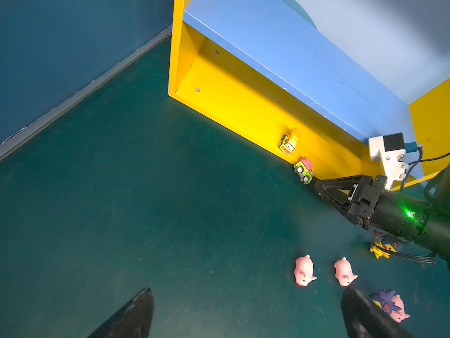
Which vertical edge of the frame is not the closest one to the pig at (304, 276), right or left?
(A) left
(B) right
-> A
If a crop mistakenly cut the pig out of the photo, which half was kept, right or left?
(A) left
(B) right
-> A
